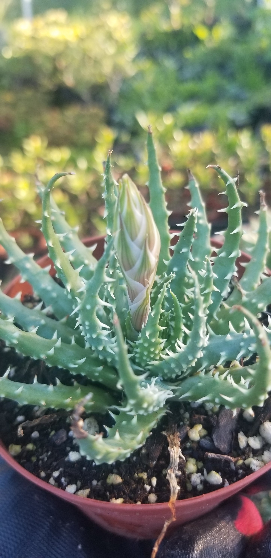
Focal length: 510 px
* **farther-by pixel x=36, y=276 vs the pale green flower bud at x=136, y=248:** 3.0 in.
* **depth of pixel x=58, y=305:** 9.6 in.
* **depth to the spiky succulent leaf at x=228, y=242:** 8.5 in.
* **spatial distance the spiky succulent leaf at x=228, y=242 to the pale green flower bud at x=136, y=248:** 2.6 in.
